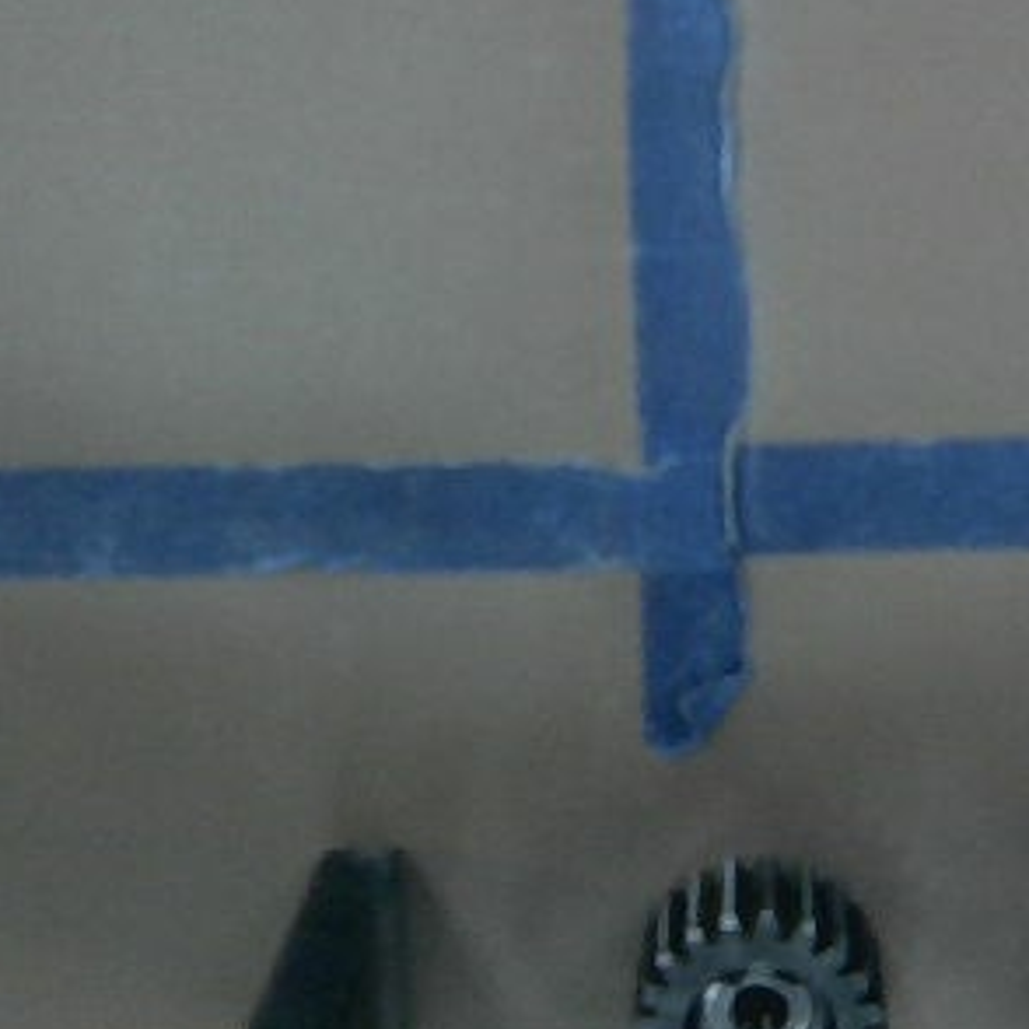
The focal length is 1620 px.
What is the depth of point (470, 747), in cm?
14.6
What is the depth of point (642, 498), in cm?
14.2
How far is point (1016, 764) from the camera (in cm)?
14.4
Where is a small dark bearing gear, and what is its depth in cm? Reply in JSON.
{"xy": [761, 960], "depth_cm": 14.0}
